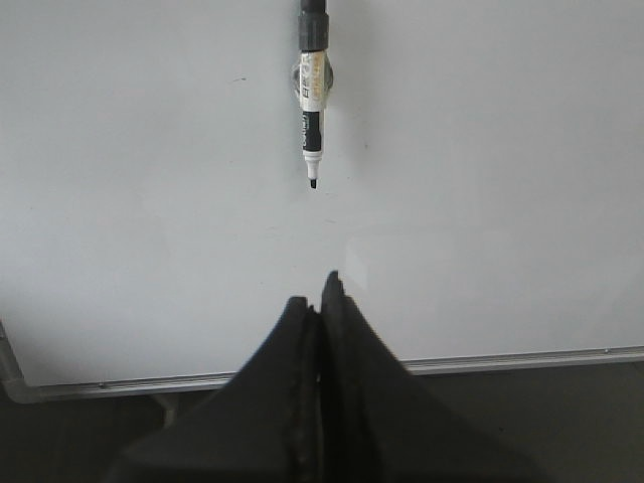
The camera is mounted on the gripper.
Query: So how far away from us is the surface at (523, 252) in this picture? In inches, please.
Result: That's 16.8 inches.
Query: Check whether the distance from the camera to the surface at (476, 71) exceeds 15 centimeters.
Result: yes
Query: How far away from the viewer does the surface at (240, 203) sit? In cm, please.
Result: I'd say 39.6 centimeters.
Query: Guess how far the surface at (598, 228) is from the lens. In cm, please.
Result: The camera is 42.0 centimeters from the surface at (598, 228).
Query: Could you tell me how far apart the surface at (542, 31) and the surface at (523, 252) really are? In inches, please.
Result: Straight line: 7.1 inches.
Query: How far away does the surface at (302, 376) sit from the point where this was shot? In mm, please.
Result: 85 millimeters from the camera.
